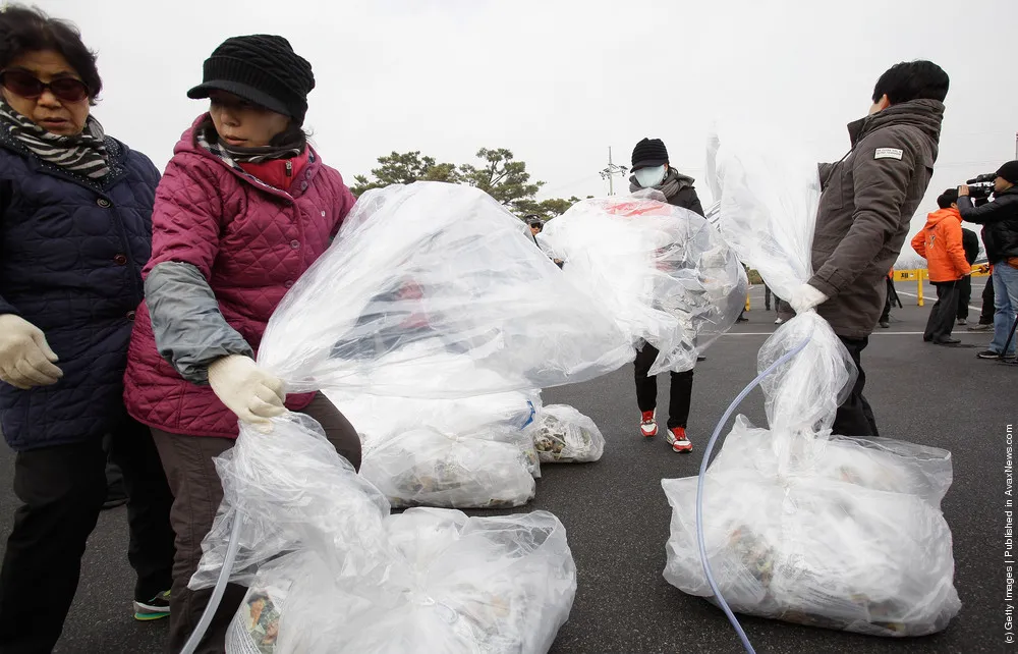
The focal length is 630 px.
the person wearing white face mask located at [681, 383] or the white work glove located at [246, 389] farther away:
The person wearing white face mask
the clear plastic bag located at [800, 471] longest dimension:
146 cm
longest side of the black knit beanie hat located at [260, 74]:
26 cm
